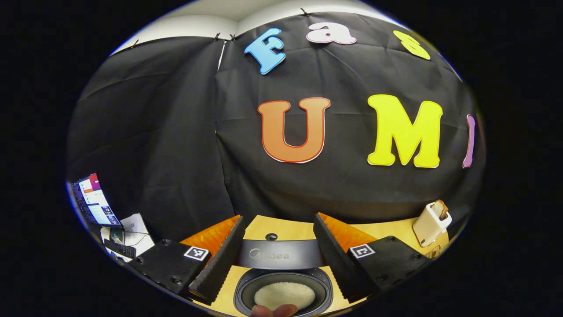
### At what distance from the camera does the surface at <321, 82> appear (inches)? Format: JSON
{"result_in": 17.1}

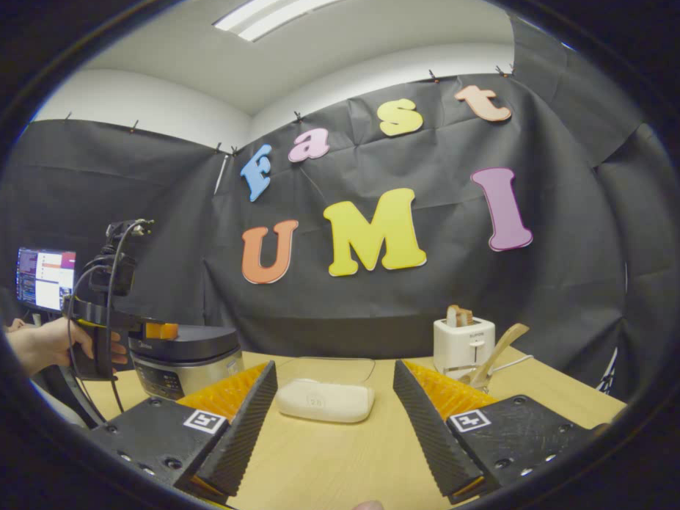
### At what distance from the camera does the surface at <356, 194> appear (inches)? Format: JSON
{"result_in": 36.2}

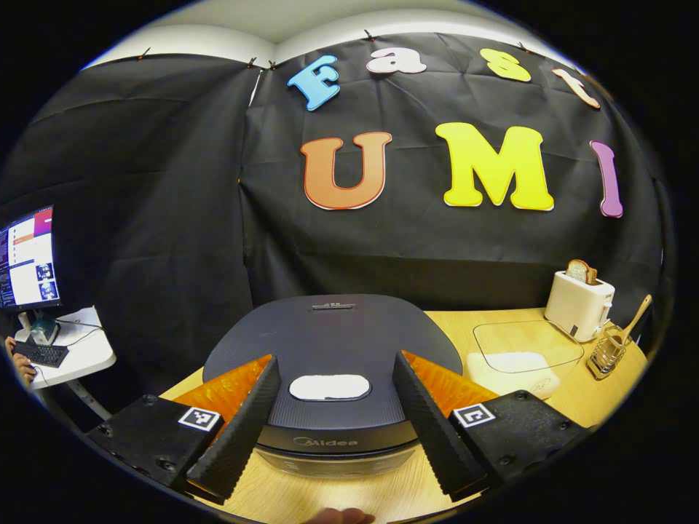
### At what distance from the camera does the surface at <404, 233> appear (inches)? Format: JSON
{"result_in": 23.9}

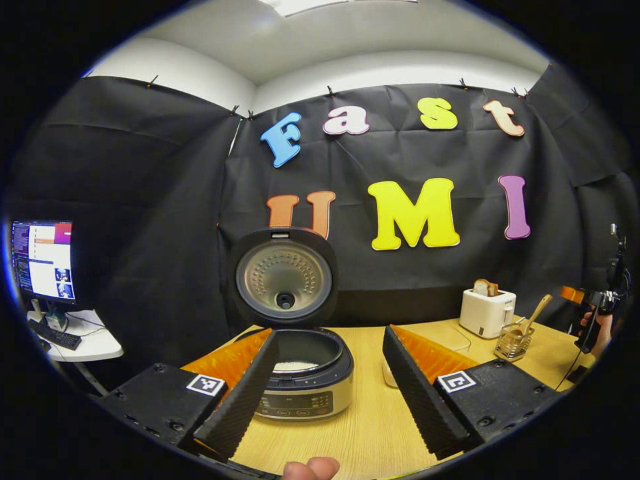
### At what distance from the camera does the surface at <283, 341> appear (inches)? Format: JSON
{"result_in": 15.6}

